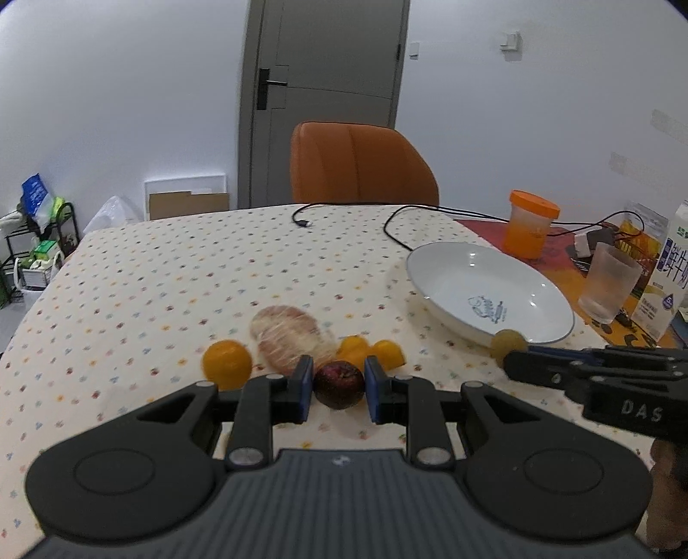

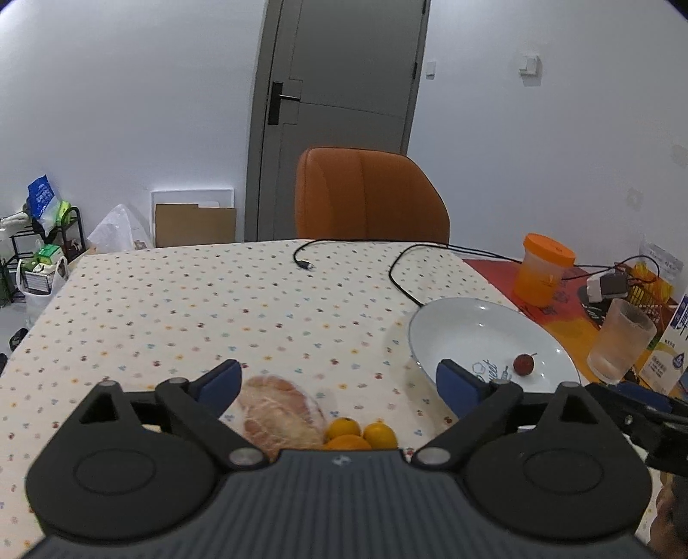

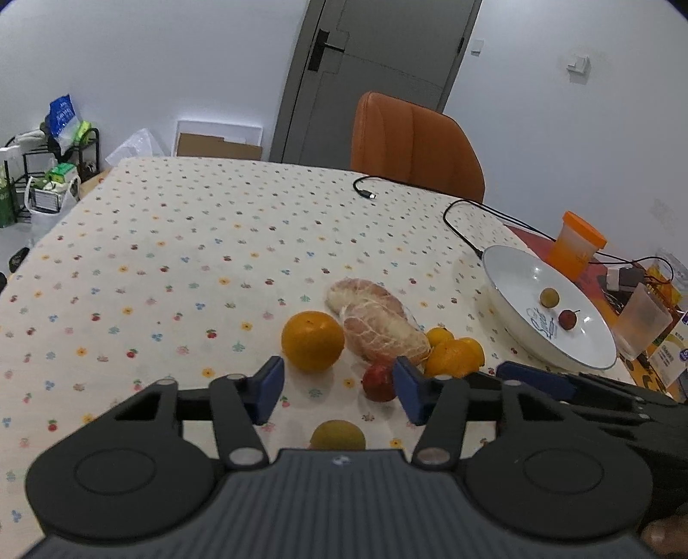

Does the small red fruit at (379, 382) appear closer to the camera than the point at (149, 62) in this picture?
Yes

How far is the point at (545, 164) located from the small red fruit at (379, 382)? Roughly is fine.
The vector from the point at (545, 164) to the small red fruit at (379, 382) has a length of 119 cm.

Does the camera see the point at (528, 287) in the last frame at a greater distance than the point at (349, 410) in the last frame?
Yes

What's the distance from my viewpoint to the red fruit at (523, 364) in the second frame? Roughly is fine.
From the lens, the red fruit at (523, 364) in the second frame is about 31 cm away.

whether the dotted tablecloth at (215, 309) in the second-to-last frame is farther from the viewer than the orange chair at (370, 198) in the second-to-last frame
No

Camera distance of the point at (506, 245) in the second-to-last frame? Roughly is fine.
Along the camera's viewing axis, the point at (506, 245) in the second-to-last frame is 108 cm out.

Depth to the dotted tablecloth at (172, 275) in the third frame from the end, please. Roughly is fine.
The distance from the camera to the dotted tablecloth at (172, 275) in the third frame from the end is 34 cm.

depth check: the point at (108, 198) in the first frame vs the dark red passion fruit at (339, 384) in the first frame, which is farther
Seen from the camera, of the point at (108, 198) in the first frame and the dark red passion fruit at (339, 384) in the first frame the further one is the point at (108, 198) in the first frame.

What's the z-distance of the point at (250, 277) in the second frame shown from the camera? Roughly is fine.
The point at (250, 277) in the second frame shown has a depth from the camera of 43 cm.

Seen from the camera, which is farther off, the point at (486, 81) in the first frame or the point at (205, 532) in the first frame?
Of the point at (486, 81) in the first frame and the point at (205, 532) in the first frame, the one sitting further away is the point at (486, 81) in the first frame.

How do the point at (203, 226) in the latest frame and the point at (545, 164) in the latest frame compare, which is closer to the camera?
Looking at the point at (203, 226) in the latest frame and the point at (545, 164) in the latest frame, the camera sits closer to the point at (203, 226) in the latest frame.

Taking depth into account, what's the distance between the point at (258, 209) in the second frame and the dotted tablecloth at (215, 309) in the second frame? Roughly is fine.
As the crow flies, the point at (258, 209) in the second frame to the dotted tablecloth at (215, 309) in the second frame is 139 cm.

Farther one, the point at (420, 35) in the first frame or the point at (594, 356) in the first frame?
Comparing the point at (594, 356) in the first frame and the point at (420, 35) in the first frame, the more distant object is the point at (420, 35) in the first frame.

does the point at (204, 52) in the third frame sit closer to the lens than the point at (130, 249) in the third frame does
No

